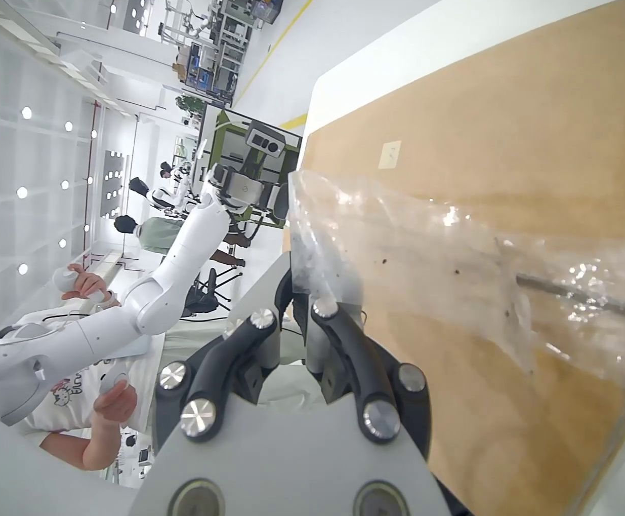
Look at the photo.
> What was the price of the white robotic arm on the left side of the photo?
The price of the robotic arm cannot be determined from the photo.
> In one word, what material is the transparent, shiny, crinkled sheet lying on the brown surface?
Plastic
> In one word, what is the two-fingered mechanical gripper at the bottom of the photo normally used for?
Grasping
> What's the range from the camera to pixel (150,141), in centimeters? No need to be exact. Answer in JSON.
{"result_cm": 505}
> What's the depth to pixel (137,320), in centimeters? No need to be exact. Answer in JSON.
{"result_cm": 45}
> From where this photo was taken, how far away is the table @ (339,80), in centimeters? No need to be exact. Answer in JSON.
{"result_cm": 54}
